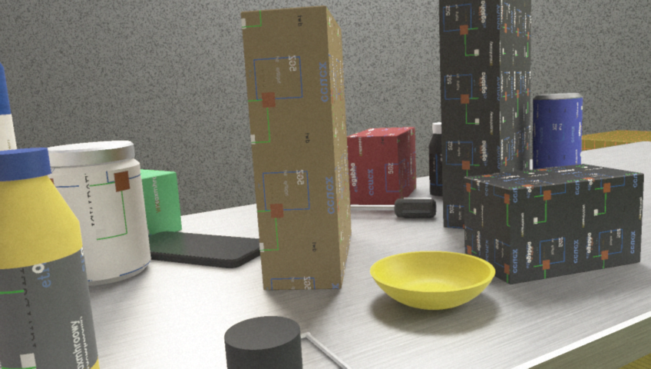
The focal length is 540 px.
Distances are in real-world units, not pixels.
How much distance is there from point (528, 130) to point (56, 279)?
1.929ft

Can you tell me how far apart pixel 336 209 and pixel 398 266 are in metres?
0.067

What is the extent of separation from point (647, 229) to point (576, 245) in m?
0.167

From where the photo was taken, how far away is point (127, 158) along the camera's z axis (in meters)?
0.474

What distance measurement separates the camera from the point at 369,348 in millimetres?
326

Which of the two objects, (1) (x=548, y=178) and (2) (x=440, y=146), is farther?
(2) (x=440, y=146)

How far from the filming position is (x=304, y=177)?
41.2 centimetres

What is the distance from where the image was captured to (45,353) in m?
0.270

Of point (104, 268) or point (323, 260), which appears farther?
point (104, 268)

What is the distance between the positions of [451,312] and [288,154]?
6.45 inches

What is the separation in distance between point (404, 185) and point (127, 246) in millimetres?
383

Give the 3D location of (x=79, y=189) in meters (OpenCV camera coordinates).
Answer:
(-0.203, 0.004, 0.447)

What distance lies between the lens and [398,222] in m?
0.621

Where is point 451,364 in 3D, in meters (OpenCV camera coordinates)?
(0.070, 0.100, 0.301)

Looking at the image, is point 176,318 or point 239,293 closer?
point 176,318

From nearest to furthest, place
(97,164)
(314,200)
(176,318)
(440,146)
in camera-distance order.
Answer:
(176,318) < (314,200) < (97,164) < (440,146)

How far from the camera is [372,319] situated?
36.6 centimetres

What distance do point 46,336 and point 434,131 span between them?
1.903 ft

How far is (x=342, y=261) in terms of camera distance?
0.438 meters

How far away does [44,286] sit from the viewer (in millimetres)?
266

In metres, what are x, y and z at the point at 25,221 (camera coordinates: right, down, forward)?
(-0.145, 0.018, 0.261)

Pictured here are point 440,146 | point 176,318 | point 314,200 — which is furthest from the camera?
point 440,146

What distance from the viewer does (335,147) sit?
42.3cm
